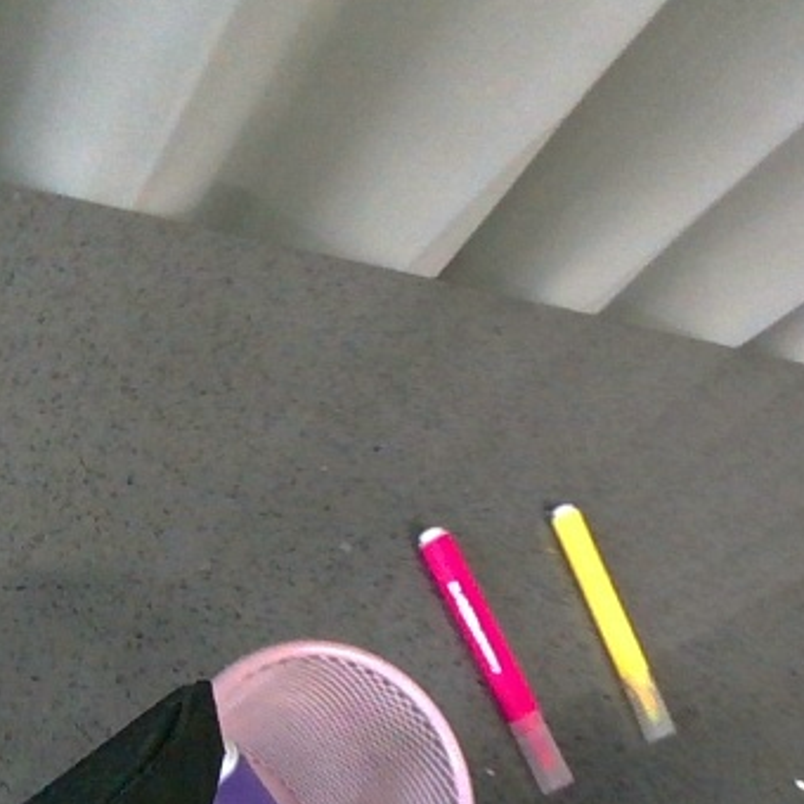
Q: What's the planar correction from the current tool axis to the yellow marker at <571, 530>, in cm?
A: 2.7 cm to the right, then 19.0 cm down.
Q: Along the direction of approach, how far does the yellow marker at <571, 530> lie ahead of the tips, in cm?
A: 36.6 cm.
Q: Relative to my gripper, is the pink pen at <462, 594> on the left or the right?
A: Left.
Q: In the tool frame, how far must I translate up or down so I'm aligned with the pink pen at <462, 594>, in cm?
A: 17.8 cm down.
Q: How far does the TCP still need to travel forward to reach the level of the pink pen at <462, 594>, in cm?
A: 28.8 cm.
